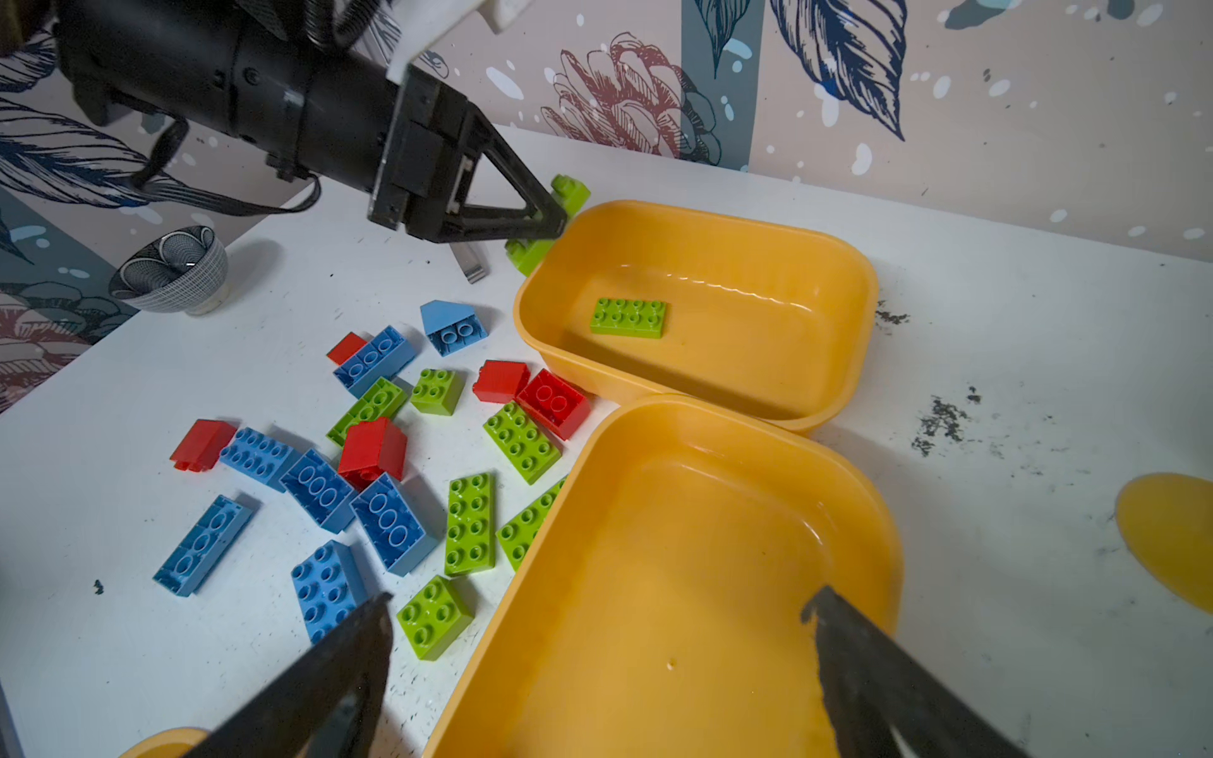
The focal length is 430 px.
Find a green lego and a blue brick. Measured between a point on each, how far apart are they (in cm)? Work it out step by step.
Green lego: at (436, 614), depth: about 25.9 cm
Blue brick: at (196, 556), depth: about 32.8 cm
Gap across the image: about 21.2 cm
Depth gap = 32.8 - 25.9 = 6.9 cm
Distance = sqrt(gap across the image^2 + depth gap^2) = sqrt(21.2^2 + 6.9^2) = 22.3 cm
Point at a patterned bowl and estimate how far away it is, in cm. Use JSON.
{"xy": [166, 288], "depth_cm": 45.5}
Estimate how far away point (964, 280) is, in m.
0.354
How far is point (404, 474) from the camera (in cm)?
34.3
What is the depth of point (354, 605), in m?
0.274
